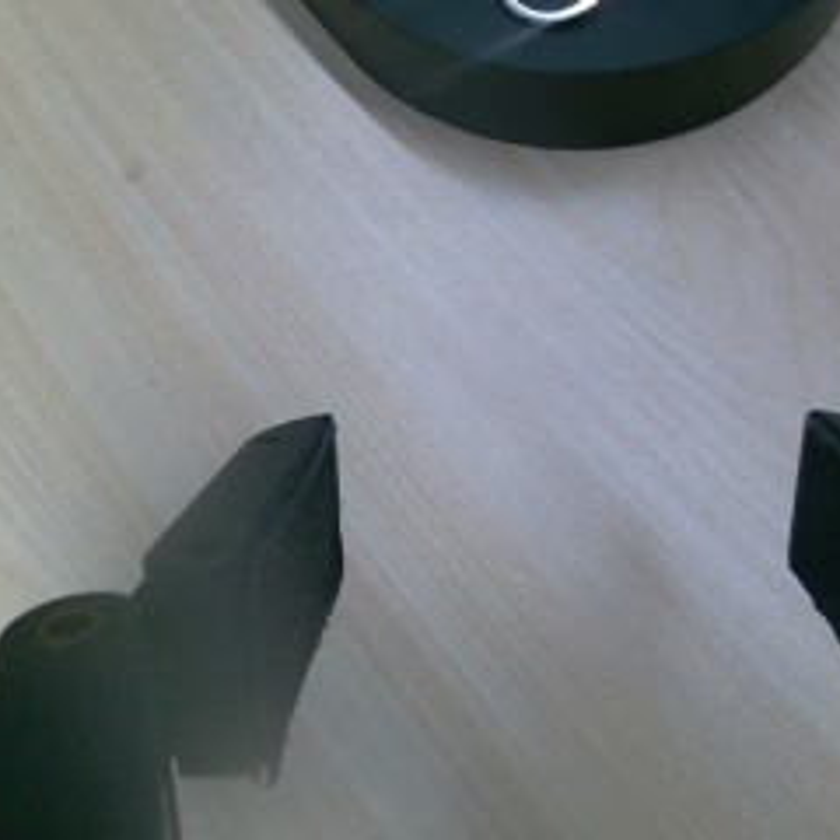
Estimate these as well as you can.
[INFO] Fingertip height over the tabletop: 2.2 in.
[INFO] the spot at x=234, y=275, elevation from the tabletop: 0.0 in.
